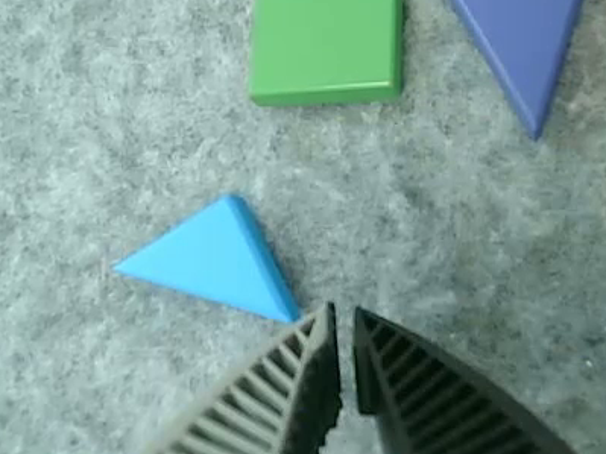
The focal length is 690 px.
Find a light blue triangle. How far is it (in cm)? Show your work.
Pixel: (208, 260)
Endpoints: (204, 298), (235, 196)
Span in pixels = √((235 − 204)² + (298 − 196)²) = 107 px
Actual span ≈ 2.5 cm
Depth = focal length × actual span / span in pixels = 690 × 2.5 / 107 = 16.1 cm
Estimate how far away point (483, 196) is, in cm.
15.6
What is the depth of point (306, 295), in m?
0.164
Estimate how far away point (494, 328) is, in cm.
15.1
